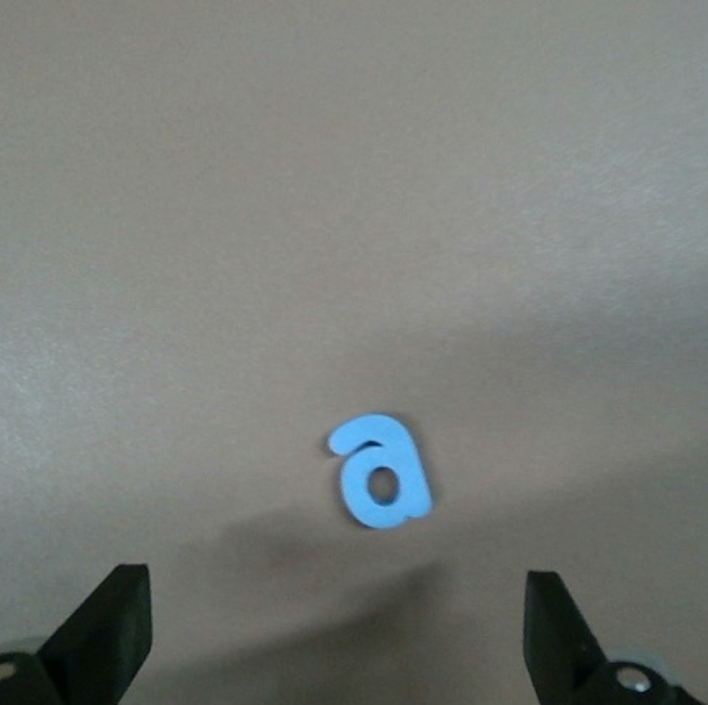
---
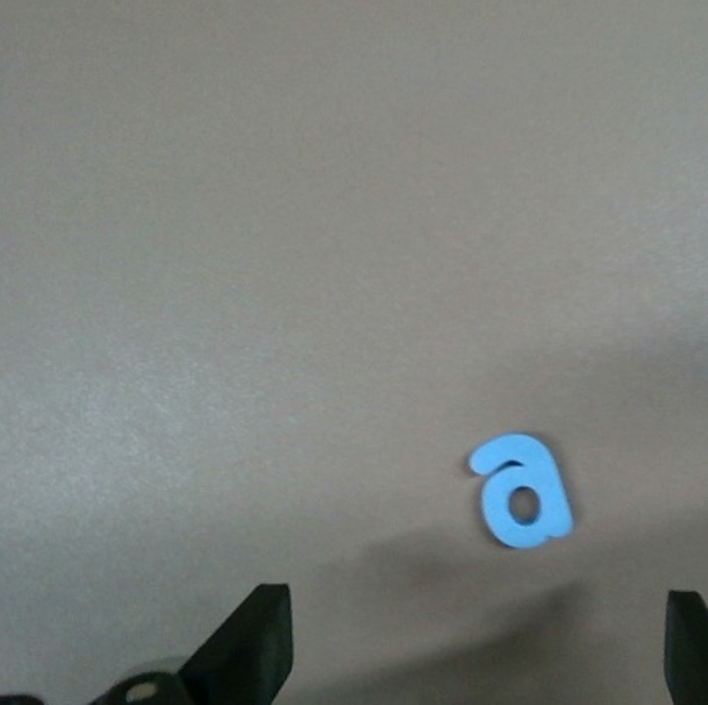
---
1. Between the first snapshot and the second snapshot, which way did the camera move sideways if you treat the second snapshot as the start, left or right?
Right
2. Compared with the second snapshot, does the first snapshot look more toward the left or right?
Right
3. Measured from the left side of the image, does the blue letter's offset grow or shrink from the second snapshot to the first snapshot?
Shrink
